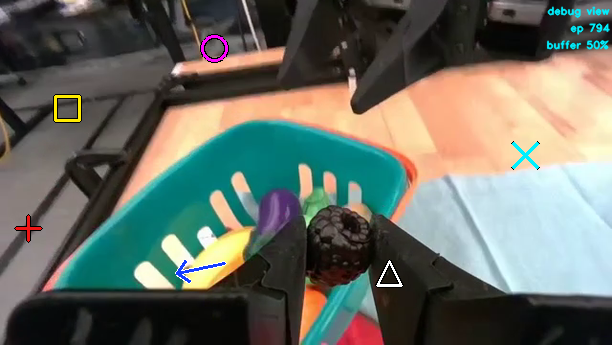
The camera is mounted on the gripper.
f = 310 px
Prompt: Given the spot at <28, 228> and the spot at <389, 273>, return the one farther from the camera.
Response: the spot at <28, 228>

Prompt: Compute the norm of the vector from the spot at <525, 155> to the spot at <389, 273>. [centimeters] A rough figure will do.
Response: 34 cm

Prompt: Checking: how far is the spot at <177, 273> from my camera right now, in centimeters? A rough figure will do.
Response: 25 cm

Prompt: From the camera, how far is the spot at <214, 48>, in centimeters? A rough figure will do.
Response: 223 cm

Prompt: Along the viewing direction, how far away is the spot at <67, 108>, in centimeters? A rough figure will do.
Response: 247 cm

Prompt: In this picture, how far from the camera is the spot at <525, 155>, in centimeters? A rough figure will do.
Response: 33 cm

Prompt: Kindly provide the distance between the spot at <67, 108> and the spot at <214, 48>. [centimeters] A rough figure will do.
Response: 135 cm

